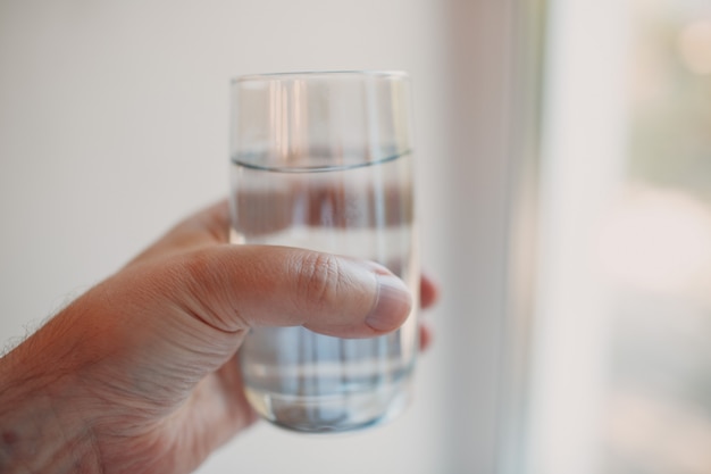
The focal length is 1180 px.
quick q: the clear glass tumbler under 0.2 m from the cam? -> no
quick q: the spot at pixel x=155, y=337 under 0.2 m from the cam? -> no
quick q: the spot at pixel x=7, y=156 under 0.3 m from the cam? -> no
